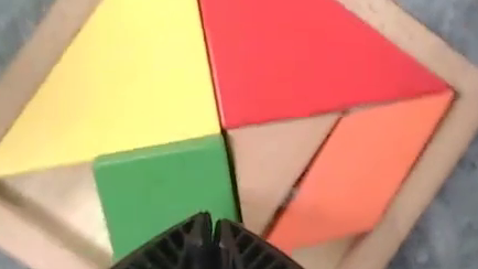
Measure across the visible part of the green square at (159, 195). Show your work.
True size ≈ 3.8 cm
Opposite edges: (102, 209), (231, 179)
Size in the image = √((231 - 102)² + (209 - 179)²) = 132 px
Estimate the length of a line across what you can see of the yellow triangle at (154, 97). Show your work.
True size ≈ 4.7 cm
Opposite edges: (73, 39), (208, 135)
Size in the image = √((208 - 73)² + (135 - 39)²) = 166 px
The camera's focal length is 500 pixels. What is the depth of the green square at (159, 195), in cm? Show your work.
Depth = focal length · true size / size in the image = 500 · 3.8 / 132 = 14.4 cm
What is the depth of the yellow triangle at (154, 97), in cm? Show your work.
Depth = focal length · true size / size in the image = 500 · 4.7 / 166 = 14.2 cm
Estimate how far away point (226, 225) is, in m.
0.123
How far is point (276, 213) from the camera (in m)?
0.147
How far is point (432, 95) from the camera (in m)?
0.149
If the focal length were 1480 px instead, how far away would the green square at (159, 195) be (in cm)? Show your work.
Depth = focal length · true size / size in the image = 1480 · 3.8 / 132 = 42.6 cm
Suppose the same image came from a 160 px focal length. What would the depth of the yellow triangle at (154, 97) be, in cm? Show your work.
Depth = focal length · true size / size in the image = 160 · 4.7 / 166 = 4.5 cm
